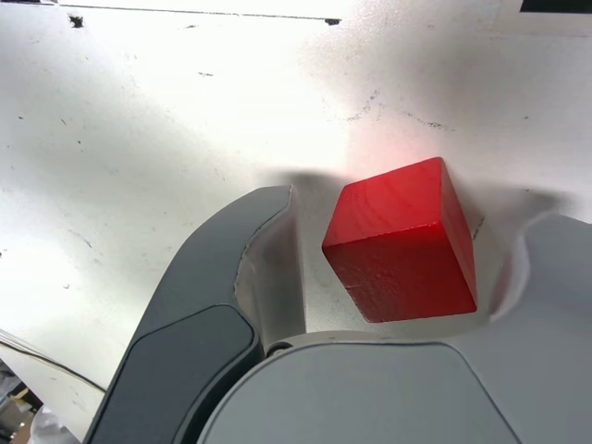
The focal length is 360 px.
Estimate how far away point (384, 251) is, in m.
0.111
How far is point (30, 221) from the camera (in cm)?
24.2
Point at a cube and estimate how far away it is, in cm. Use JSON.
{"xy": [403, 242], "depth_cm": 10.7}
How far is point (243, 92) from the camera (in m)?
0.139
